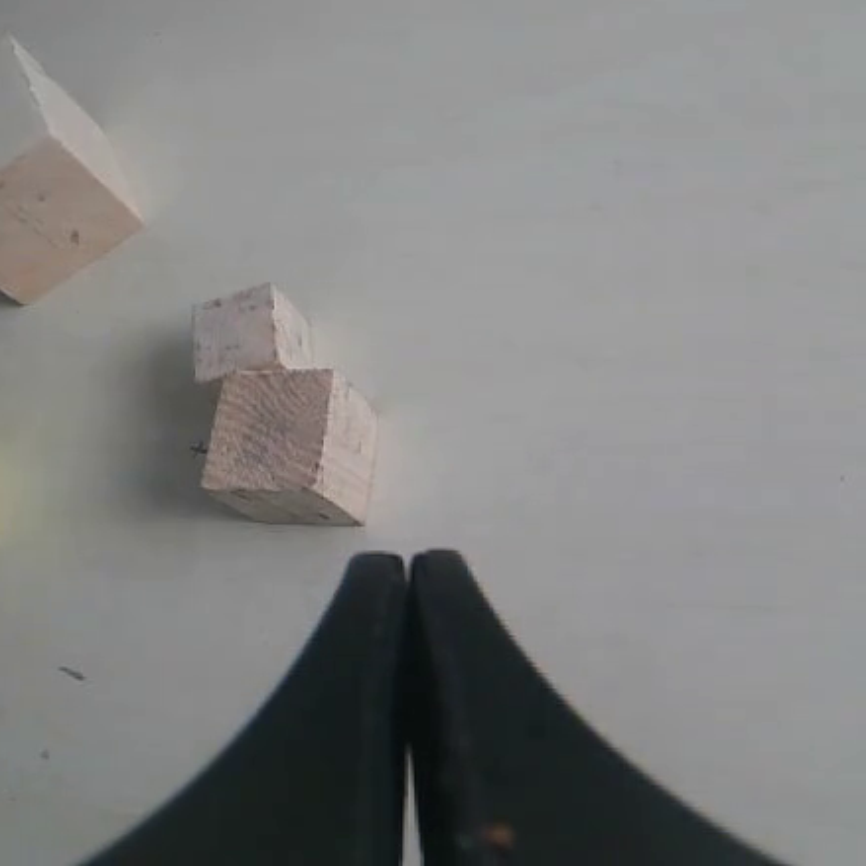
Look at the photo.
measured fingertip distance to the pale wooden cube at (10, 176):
39 centimetres.
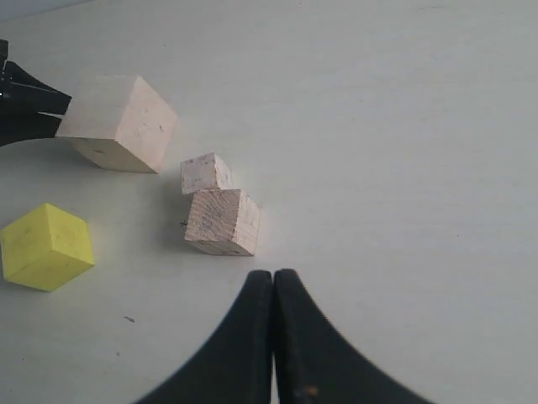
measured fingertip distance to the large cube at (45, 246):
36 centimetres.
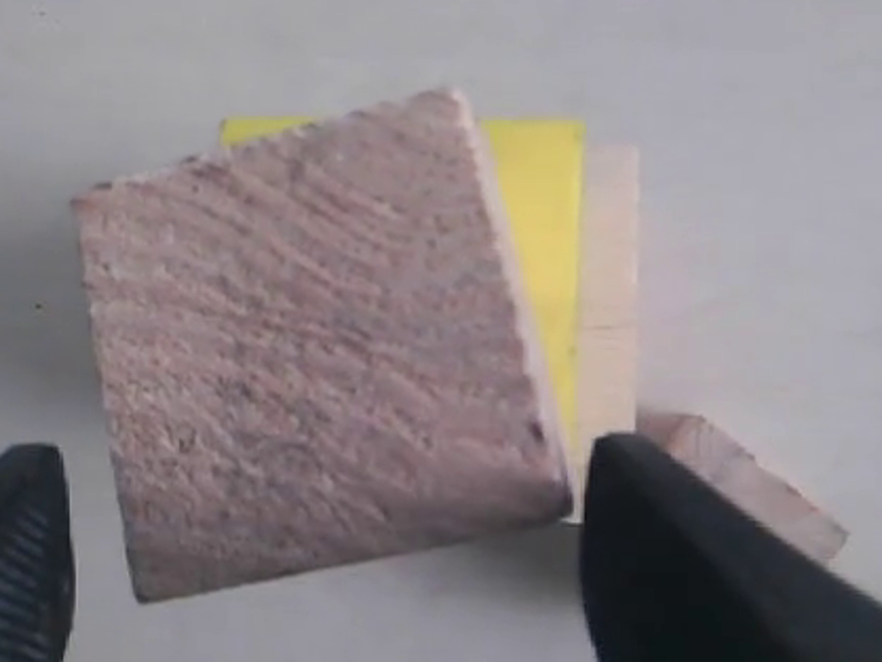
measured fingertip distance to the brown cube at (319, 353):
2 centimetres.
